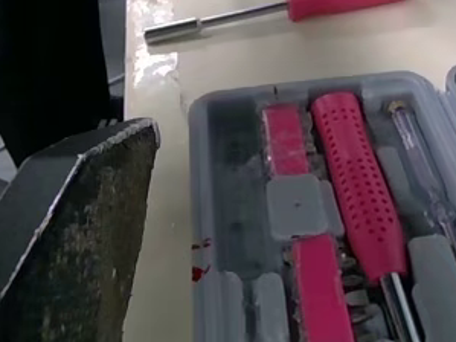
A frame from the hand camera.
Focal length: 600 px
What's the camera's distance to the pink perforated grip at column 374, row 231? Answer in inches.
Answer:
9 in
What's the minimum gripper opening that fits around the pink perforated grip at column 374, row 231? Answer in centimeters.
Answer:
2 cm
